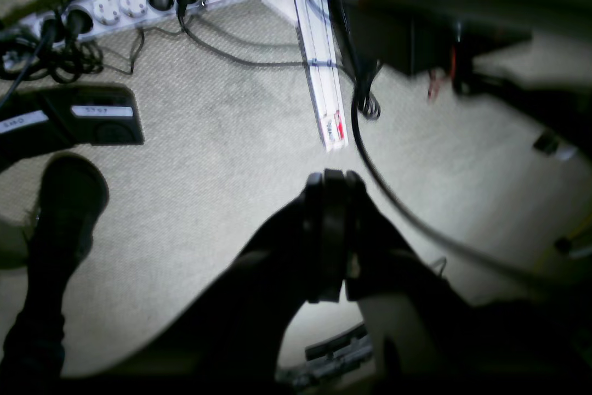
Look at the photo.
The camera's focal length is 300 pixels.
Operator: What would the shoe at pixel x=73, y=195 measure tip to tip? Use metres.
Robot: 0.302 m
